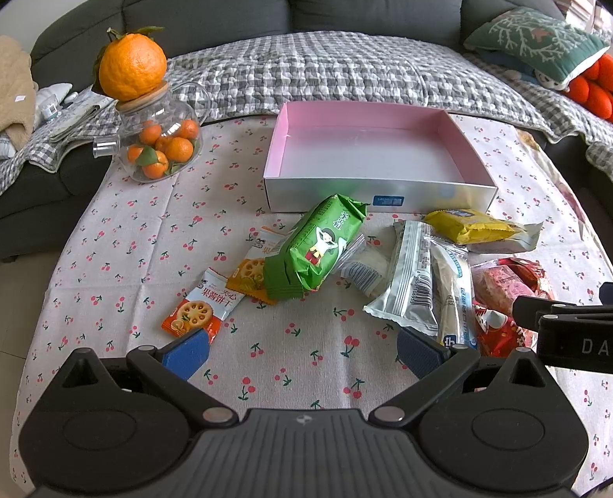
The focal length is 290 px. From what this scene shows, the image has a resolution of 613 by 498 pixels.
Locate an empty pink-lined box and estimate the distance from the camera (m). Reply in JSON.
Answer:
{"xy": [474, 153], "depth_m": 0.302}

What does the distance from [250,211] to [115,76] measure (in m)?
0.254

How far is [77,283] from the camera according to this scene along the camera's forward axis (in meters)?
0.271

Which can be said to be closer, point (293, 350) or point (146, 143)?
point (293, 350)

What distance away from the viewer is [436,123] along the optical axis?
390mm

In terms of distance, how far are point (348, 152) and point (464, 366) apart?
34.1 cm

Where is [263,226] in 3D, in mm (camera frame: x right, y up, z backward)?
(-44, 23, -300)

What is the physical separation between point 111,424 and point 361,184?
266 millimetres

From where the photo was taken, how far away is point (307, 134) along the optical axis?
406 mm

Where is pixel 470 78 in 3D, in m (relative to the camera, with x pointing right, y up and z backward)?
(0.331, 0.348, -0.445)

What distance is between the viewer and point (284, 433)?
0.052 metres

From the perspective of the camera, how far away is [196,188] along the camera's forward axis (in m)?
0.355

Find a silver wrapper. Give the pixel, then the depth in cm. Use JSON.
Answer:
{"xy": [409, 278], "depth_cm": 18.6}

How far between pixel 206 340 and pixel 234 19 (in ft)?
3.105

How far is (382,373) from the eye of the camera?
199mm

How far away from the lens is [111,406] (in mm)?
52

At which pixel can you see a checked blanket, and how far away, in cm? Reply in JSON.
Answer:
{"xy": [325, 78], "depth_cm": 42.4}

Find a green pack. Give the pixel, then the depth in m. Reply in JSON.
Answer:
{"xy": [315, 246], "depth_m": 0.218}

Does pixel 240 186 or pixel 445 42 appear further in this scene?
pixel 445 42

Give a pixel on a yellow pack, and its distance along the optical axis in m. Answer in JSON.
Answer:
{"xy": [470, 227], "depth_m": 0.216}

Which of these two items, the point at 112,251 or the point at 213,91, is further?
the point at 213,91

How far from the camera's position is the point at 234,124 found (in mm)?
434
